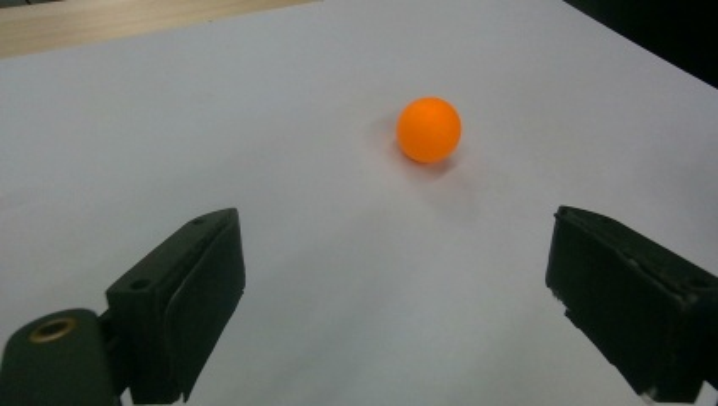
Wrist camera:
How wide is the ball, so I know how far to open the claw?
(A) 0.071 metres
(B) 0.021 metres
(C) 0.011 metres
(D) 0.038 metres
(D)

How much distance separates the camera from the ball?
(A) 0.347 metres
(B) 0.215 metres
(B)

